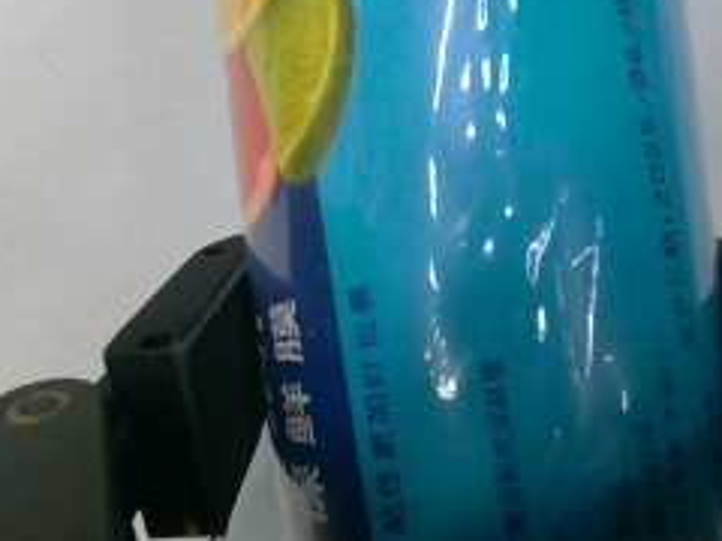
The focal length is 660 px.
the surface at (570, 479) depth (from camera) (metres) = 0.059
the surface at (711, 410) depth (from camera) (metres) = 0.064
the surface at (293, 410) depth (from camera) (metres) = 0.069
the surface at (308, 136) depth (from camera) (metres) = 0.064
